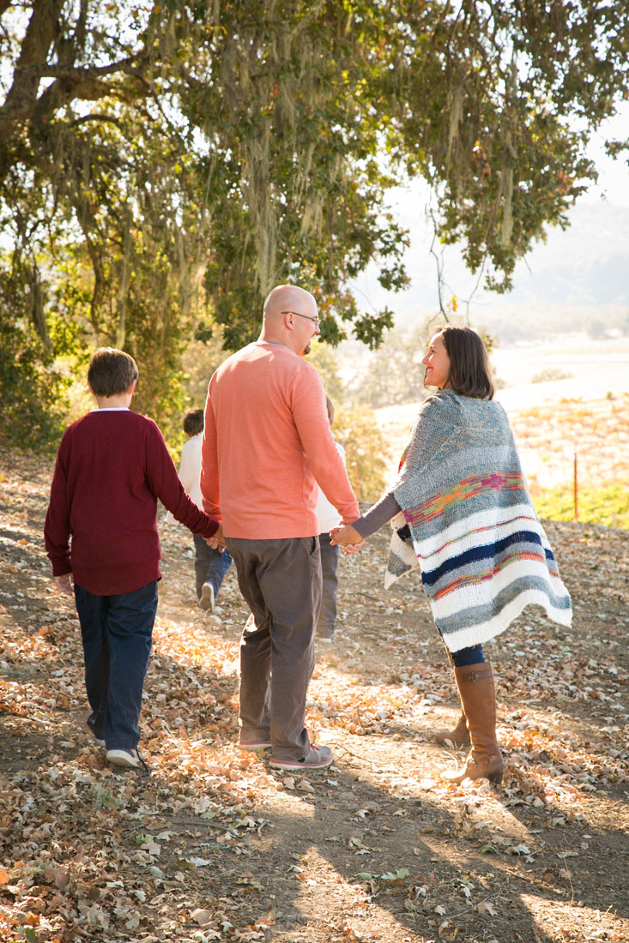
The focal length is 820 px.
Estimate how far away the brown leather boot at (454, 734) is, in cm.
448.8
